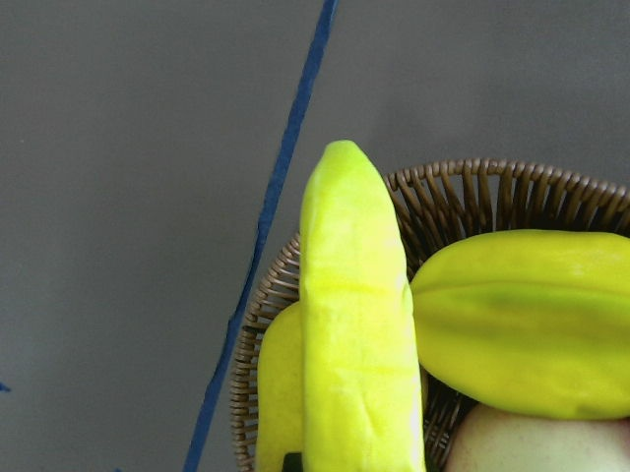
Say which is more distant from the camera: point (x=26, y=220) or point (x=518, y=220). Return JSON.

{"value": "point (x=26, y=220)"}

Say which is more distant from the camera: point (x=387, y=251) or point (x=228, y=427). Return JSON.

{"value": "point (x=228, y=427)"}

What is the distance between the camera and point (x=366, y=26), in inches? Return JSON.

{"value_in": 10.1}

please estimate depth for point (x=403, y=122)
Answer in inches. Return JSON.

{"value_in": 9.7}

